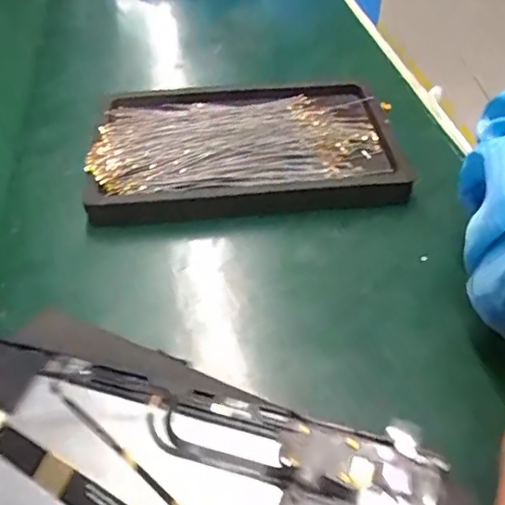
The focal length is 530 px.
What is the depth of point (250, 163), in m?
0.417
